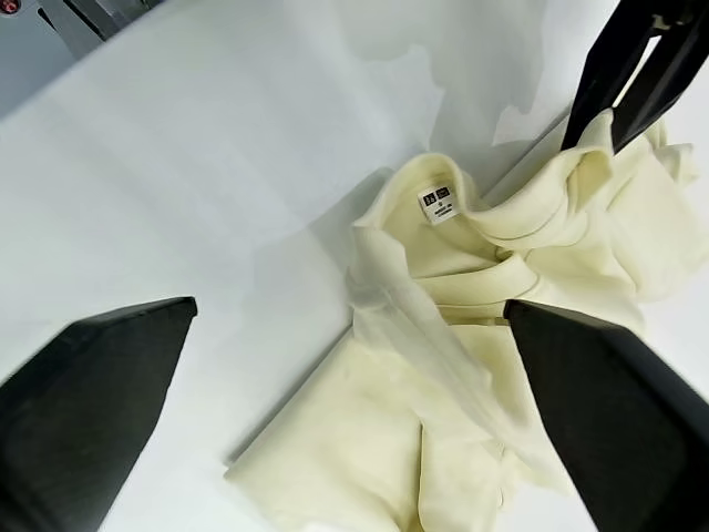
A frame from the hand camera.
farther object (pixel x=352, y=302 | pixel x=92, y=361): pixel x=352, y=302
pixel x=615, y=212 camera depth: 18.3 centimetres
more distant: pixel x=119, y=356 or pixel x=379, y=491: pixel x=379, y=491
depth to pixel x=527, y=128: 18.1 centimetres
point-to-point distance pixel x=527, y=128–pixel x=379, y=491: 20.3 centimetres
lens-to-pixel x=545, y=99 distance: 18.4 centimetres
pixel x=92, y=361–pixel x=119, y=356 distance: 0.7 centimetres
